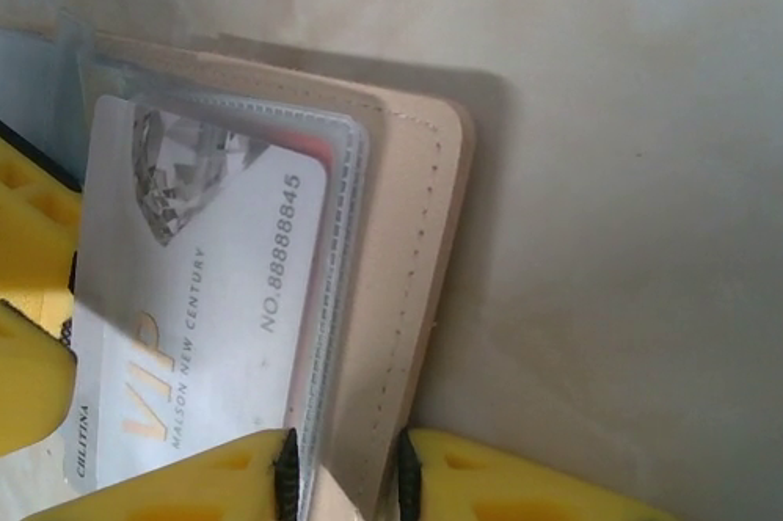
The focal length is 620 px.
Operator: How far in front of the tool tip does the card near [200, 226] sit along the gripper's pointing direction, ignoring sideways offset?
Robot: About 0.9in
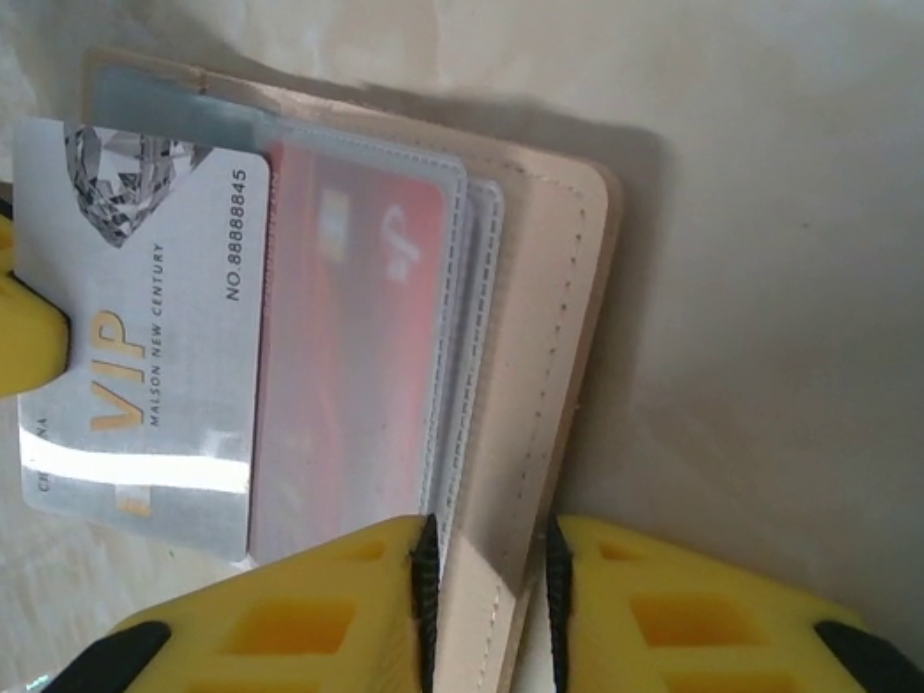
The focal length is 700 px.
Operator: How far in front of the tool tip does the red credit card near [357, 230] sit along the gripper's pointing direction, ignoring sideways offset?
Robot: About 1.3in
